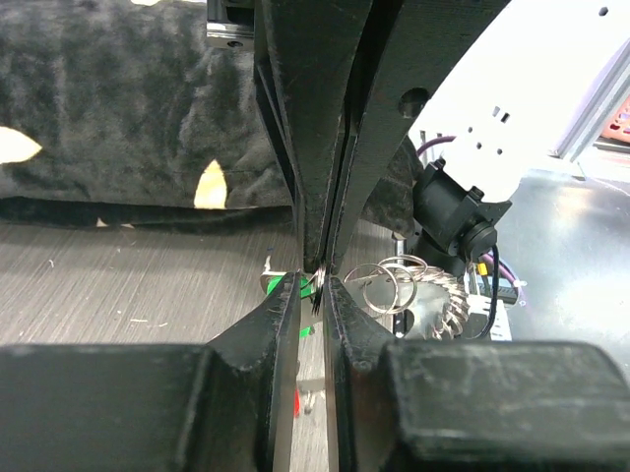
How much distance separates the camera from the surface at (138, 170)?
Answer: 37.4cm from the camera.
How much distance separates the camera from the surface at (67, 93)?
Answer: 35.9cm from the camera.
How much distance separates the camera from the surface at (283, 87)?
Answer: 9.2cm from the camera.
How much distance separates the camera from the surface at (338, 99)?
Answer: 9.7cm from the camera.
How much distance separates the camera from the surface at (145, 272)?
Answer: 44.0cm from the camera.
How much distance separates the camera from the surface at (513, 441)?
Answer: 3.0cm from the camera.
